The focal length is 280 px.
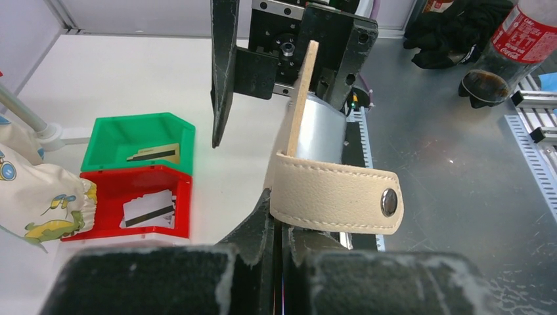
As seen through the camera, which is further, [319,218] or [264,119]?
[264,119]

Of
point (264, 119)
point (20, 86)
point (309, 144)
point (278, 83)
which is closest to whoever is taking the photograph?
point (309, 144)

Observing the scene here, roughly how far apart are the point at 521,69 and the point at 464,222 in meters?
0.341

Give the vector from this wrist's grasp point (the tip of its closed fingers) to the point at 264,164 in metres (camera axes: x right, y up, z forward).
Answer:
(-0.037, 0.006, 0.443)

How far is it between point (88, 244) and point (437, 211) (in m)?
0.603

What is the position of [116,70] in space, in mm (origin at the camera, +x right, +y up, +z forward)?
(-433, 229, 732)

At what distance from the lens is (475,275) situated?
0.033 m

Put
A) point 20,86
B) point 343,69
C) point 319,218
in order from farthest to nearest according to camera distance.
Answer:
point 20,86 → point 343,69 → point 319,218

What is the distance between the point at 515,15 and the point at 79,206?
2.601 ft

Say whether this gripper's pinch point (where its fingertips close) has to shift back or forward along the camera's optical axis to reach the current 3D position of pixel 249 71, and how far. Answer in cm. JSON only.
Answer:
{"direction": "forward", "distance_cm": 11.5}

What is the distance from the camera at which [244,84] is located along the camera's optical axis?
0.276 meters

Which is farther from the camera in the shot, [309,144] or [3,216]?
[3,216]

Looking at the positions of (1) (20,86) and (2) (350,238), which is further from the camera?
(1) (20,86)

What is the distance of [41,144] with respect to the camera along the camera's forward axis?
1.897 feet

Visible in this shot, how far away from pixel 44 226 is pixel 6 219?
36 mm

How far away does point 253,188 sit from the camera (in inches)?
22.12

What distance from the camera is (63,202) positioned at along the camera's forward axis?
13.79 inches

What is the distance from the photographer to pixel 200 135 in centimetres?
62.7

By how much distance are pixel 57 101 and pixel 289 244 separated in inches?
32.26

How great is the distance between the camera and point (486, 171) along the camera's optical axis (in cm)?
59.2

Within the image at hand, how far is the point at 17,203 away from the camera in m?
0.303

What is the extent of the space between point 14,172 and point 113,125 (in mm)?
280

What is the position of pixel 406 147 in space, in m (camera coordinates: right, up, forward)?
(0.271, 0.023, 0.620)

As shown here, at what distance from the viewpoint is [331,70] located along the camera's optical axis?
24.1 cm

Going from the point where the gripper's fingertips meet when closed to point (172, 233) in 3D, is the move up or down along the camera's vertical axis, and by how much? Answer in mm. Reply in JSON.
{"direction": "down", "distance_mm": 102}

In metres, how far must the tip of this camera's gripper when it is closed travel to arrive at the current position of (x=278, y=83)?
0.158

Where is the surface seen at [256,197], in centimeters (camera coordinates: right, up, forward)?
(-5.2, -7.6, 55.2)
